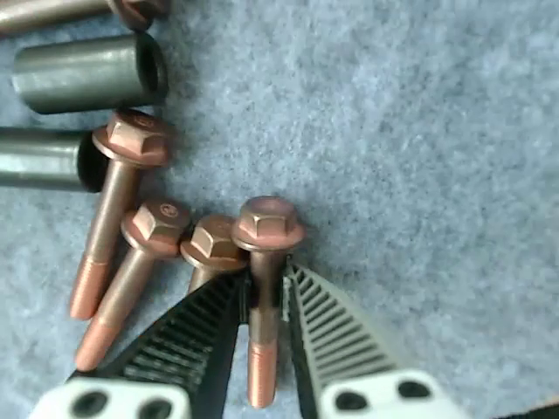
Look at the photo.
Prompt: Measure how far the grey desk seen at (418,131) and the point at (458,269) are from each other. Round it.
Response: 4 cm

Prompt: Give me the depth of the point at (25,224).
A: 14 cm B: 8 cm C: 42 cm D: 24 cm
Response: A

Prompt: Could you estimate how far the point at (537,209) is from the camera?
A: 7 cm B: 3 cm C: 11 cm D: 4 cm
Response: C

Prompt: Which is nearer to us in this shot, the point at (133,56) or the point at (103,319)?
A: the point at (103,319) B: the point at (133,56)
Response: B

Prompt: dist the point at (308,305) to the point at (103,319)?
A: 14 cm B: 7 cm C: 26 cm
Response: B

